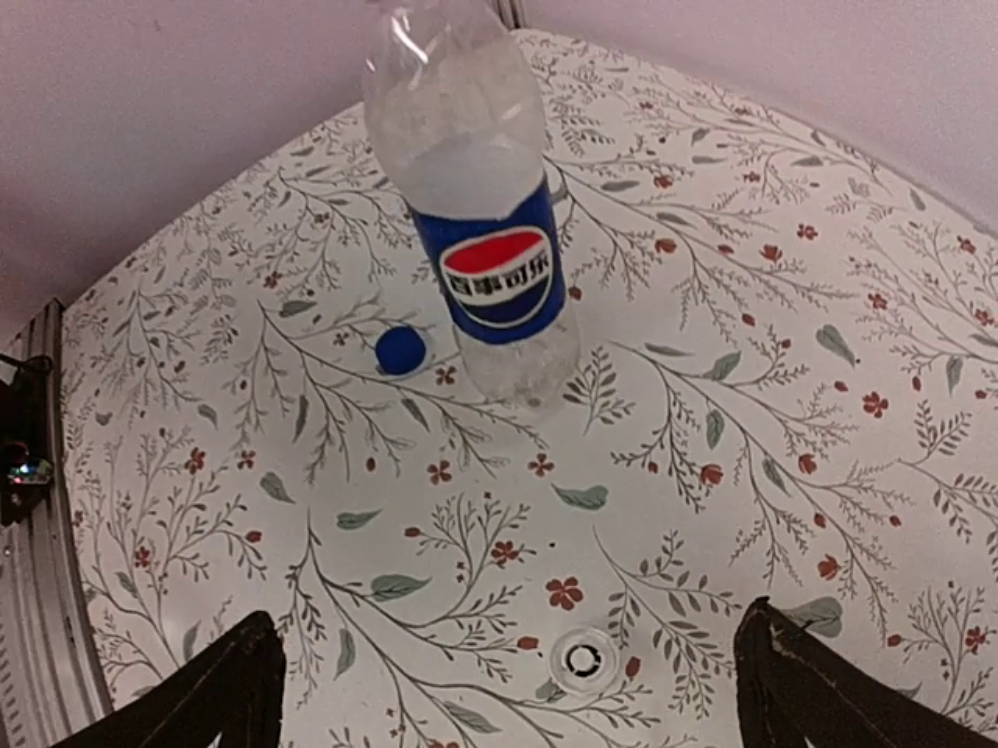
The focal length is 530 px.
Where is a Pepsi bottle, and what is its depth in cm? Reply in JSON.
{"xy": [452, 92], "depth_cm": 14.6}
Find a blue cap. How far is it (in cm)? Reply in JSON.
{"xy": [399, 349], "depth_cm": 32.0}
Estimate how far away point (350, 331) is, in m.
0.353
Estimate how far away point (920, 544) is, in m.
0.201
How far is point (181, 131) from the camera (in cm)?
50.4
